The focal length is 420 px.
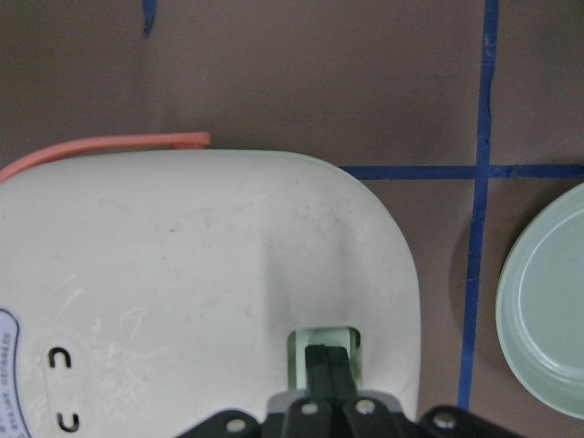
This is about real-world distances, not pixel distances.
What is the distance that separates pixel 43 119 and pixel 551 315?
1.365 ft

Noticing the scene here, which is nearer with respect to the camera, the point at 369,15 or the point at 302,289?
the point at 302,289

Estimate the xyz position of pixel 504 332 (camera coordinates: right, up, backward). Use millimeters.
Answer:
(157, -88, -319)

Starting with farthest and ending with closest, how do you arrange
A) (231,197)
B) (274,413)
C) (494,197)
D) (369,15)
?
(494,197)
(369,15)
(231,197)
(274,413)

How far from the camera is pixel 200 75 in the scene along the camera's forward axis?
30.8 centimetres

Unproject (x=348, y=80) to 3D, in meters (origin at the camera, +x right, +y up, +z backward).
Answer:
(0.037, 0.099, -0.308)

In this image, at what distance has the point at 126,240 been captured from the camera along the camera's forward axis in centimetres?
14.5

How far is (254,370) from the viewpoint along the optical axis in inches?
5.96

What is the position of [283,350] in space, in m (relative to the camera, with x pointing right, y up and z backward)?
(-0.005, -0.048, -0.150)

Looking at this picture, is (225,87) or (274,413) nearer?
(274,413)

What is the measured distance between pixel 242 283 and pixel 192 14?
0.23 metres

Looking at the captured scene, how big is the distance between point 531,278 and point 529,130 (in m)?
0.11

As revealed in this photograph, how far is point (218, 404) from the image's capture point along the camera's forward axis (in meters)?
0.15

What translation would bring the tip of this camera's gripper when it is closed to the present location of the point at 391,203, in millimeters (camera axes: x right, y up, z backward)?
(61, 69, -164)

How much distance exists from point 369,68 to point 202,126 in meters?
0.13

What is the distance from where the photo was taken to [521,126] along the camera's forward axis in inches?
12.31

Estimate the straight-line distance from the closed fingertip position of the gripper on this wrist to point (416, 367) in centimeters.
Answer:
3.6

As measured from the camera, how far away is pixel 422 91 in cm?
30.9

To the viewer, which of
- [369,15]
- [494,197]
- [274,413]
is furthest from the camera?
[494,197]

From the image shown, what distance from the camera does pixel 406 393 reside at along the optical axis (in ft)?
0.53

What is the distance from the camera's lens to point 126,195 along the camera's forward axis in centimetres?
14.6

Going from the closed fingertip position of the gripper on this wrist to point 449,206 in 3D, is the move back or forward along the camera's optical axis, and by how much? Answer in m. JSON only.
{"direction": "forward", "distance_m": 0.164}

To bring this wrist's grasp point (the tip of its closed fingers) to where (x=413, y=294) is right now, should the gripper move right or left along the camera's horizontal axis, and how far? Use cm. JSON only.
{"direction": "right", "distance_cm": 3.4}

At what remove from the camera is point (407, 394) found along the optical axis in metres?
0.16

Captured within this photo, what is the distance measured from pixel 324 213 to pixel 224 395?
0.247ft

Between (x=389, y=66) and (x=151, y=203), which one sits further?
(x=389, y=66)

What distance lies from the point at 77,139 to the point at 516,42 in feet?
1.08
